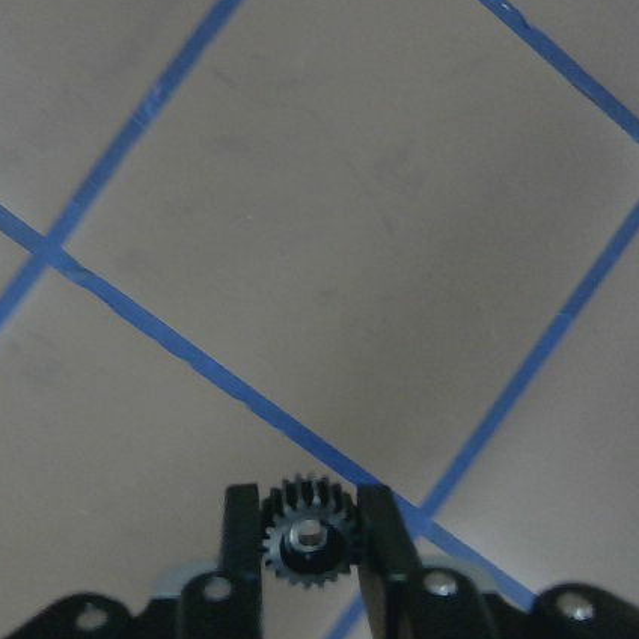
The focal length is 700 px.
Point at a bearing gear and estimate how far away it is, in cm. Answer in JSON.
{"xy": [308, 513], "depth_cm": 14.9}
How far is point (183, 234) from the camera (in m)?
0.347
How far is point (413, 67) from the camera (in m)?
0.354
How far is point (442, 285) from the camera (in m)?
0.364
